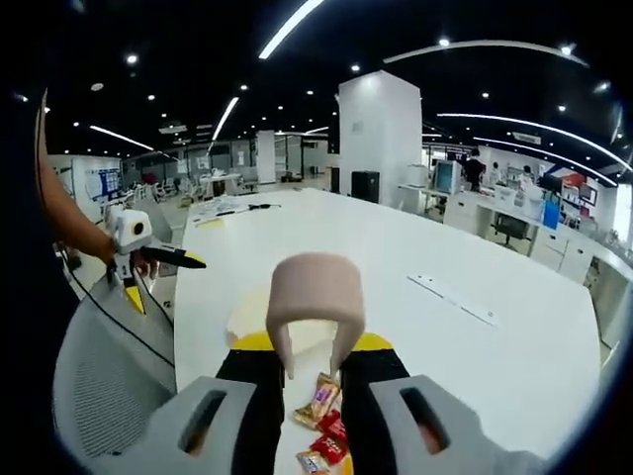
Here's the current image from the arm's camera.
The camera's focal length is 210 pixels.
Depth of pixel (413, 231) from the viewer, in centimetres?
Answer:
87.2 cm.
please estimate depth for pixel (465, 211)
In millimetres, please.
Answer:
1852 mm.
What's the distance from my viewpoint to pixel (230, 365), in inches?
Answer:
2.6 in.
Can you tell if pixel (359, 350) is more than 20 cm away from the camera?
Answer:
No.
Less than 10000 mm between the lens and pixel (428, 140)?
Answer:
Yes.
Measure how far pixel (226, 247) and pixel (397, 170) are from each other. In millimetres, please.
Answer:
2926 mm.
